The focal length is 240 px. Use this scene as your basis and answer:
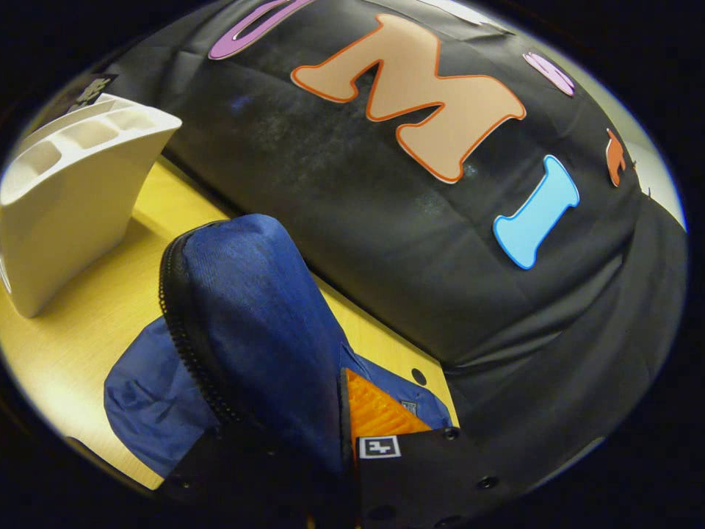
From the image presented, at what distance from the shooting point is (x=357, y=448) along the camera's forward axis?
0.059 metres

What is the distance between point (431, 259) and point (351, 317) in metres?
0.204

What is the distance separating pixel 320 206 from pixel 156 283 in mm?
299

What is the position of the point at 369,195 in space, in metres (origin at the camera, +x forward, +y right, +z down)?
(0.390, 0.031, -0.134)

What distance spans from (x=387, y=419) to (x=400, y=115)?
1.410 feet

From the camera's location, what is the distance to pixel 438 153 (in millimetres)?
347

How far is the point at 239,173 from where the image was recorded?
0.379 m

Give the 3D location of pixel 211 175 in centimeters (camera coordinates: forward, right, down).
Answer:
(38.6, -28.2, -20.8)

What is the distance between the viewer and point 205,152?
358mm

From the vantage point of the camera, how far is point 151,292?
18.9cm

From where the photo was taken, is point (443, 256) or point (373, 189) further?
point (443, 256)

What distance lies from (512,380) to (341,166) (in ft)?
3.059

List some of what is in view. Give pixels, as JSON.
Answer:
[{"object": "white bookshelf", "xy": [65, 198]}, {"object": "yellow table", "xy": [87, 323]}]

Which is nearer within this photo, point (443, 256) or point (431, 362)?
point (443, 256)

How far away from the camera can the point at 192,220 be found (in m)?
0.332

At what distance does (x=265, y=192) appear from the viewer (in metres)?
0.396

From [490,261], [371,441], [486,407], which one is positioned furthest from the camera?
[486,407]

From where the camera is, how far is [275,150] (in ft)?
1.161
